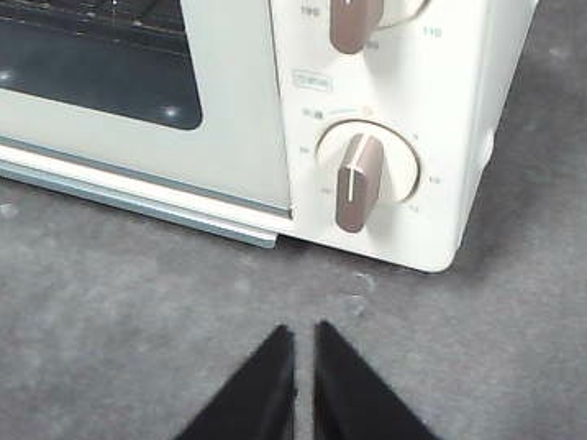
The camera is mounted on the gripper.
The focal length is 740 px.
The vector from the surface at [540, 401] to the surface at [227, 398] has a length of 0.208 meters.
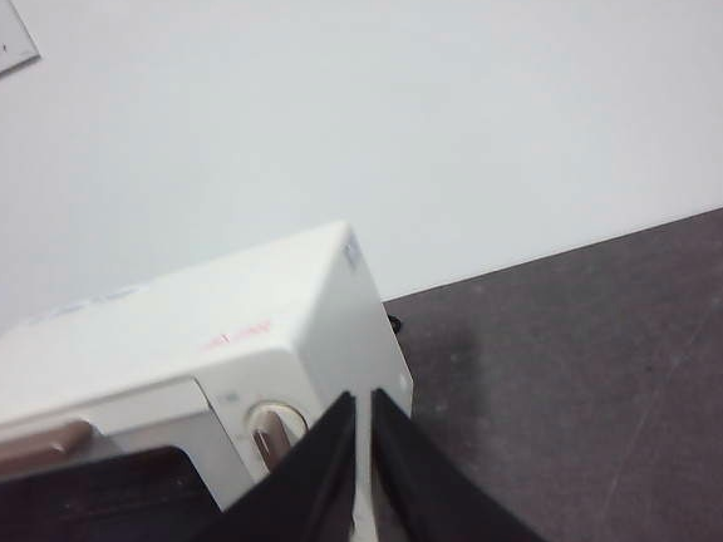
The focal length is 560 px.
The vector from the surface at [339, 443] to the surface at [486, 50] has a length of 0.647 meters.
